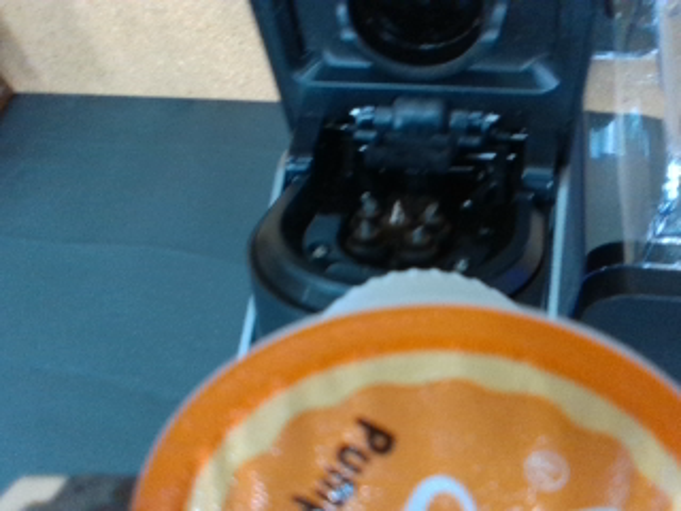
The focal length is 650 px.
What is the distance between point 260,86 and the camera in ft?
2.20

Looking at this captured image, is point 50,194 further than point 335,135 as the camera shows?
Yes

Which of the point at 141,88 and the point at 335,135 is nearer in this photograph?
the point at 335,135

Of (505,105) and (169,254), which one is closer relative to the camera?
(505,105)

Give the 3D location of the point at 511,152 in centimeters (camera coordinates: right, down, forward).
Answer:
(6.7, -4.3, 27.3)

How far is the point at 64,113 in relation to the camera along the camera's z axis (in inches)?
28.77

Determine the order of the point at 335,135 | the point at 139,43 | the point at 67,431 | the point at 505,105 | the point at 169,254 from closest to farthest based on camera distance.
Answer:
1. the point at 505,105
2. the point at 335,135
3. the point at 67,431
4. the point at 169,254
5. the point at 139,43

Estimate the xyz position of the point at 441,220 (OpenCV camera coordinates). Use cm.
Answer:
(3.2, -1.2, 23.4)

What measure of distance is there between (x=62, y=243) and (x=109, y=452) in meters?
0.22

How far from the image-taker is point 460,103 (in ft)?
0.83

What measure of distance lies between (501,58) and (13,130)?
65.2 cm

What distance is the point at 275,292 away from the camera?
0.21 m

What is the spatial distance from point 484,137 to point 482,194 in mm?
23

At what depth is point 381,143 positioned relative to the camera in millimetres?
259

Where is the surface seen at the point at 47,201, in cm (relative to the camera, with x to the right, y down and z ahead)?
(-30.4, -5.3, 65.6)

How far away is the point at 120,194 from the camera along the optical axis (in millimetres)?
645

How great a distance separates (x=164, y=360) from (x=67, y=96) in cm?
37.9

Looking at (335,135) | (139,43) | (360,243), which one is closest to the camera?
(360,243)

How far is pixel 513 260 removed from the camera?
0.682 ft

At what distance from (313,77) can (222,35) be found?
400 millimetres

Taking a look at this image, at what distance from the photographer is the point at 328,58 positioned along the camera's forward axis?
25.8 cm

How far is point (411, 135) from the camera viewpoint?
259mm

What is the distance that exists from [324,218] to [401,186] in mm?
34
